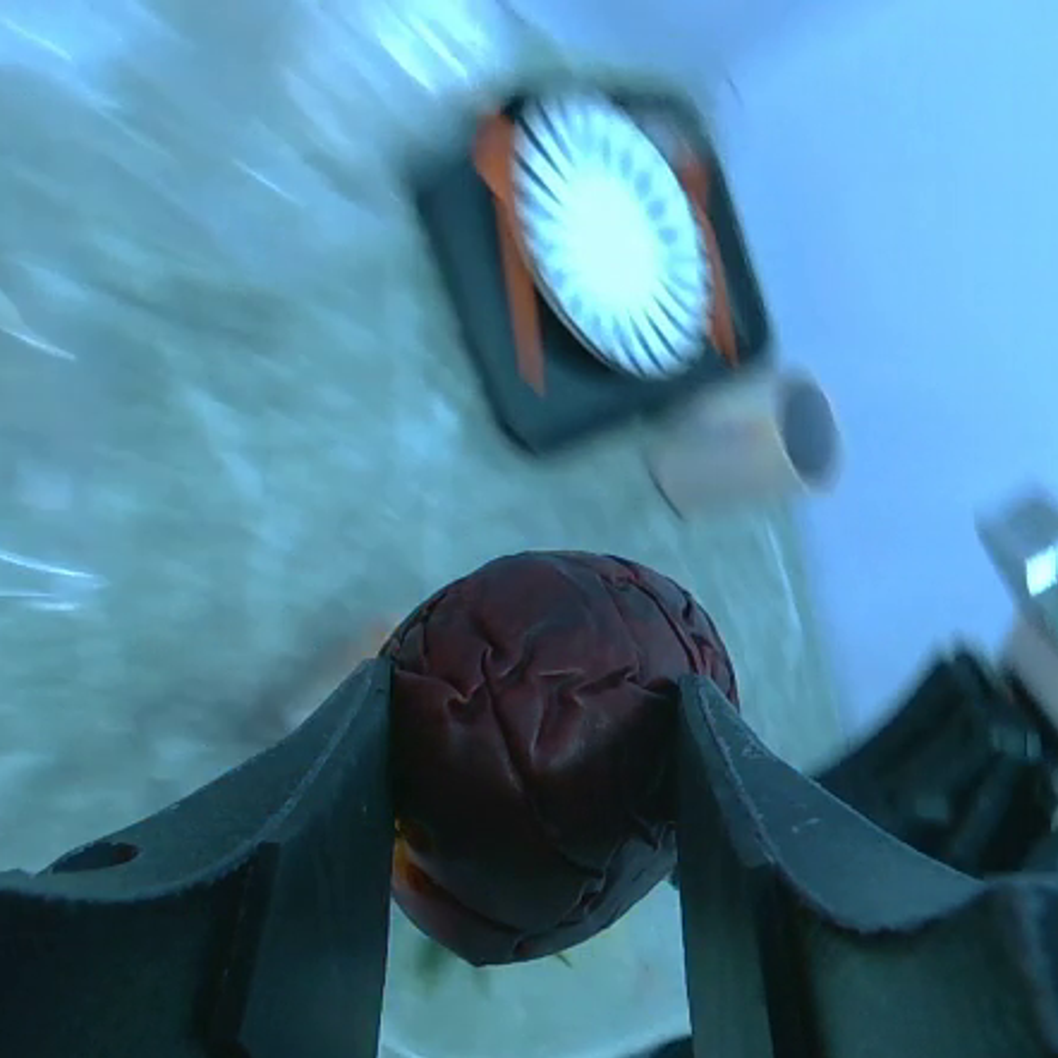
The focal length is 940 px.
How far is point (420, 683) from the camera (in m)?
0.133
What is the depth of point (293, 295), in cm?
51.0
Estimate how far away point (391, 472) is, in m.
0.542
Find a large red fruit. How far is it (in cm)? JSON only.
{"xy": [539, 669], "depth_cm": 13.1}
